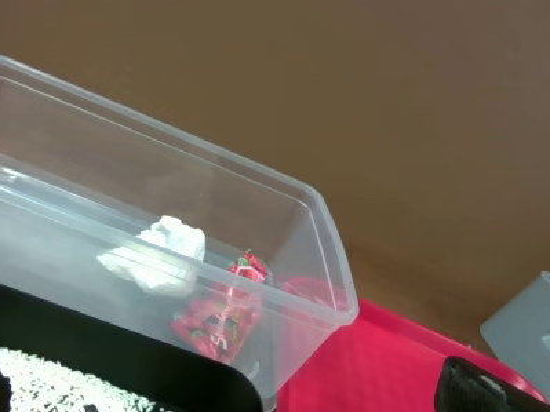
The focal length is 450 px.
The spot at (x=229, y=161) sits 16 in from the camera.
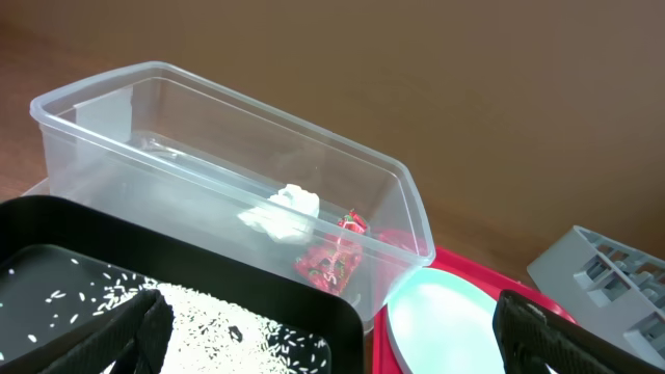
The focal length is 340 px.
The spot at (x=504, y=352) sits 4 in from the camera.
